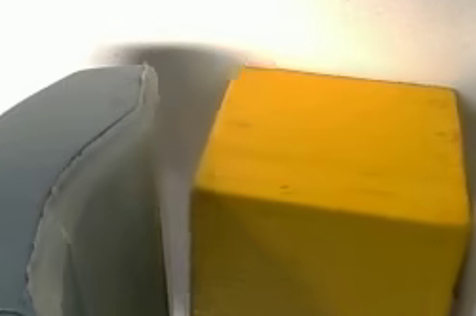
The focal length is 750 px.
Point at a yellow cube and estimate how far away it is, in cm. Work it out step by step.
Location: (332, 216)
Edge pixels: (191, 217), (469, 217)
Size in the image = 469 − 191 = 278 px
True size ≈ 4.0 cm
Distance from the camera = focal length × true size ÷ size in the image = 750 × 4.0 ÷ 278 = 10.8 cm
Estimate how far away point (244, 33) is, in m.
0.140
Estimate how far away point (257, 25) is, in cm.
13.8
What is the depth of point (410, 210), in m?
0.105
